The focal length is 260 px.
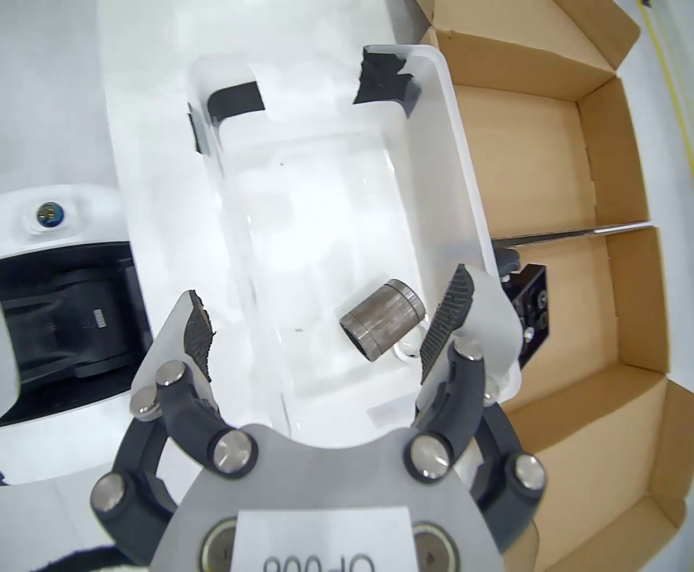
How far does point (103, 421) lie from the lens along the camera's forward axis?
0.46 metres

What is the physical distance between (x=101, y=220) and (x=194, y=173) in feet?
1.26

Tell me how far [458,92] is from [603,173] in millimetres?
253

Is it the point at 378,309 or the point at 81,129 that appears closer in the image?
the point at 378,309

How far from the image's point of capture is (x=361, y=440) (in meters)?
0.28

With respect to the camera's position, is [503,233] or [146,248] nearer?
[146,248]

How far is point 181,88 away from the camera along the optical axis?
0.25 metres

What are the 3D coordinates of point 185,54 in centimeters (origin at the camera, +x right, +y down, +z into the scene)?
(-15.4, -22.4, 24.7)

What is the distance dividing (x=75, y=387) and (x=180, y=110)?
1.925 feet

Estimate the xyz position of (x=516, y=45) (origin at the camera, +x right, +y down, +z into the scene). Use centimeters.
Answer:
(19.8, -25.6, 26.0)

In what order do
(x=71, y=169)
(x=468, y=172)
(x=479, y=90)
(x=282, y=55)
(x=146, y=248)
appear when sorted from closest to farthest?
(x=468, y=172)
(x=146, y=248)
(x=282, y=55)
(x=479, y=90)
(x=71, y=169)

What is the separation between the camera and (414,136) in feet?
0.83

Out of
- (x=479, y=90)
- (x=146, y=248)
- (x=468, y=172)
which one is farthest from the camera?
(x=479, y=90)

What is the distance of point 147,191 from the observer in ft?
0.79

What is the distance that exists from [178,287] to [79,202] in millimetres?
423

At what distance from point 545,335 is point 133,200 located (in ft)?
1.46

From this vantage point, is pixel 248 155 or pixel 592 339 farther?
pixel 592 339

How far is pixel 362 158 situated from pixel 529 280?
0.688ft

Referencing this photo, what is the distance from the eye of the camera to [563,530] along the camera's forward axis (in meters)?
0.27

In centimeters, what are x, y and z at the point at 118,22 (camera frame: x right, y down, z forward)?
(-22.1, -25.7, 23.1)

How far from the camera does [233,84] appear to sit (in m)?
0.18

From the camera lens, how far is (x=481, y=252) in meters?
0.21

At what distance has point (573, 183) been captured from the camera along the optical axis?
0.35 meters
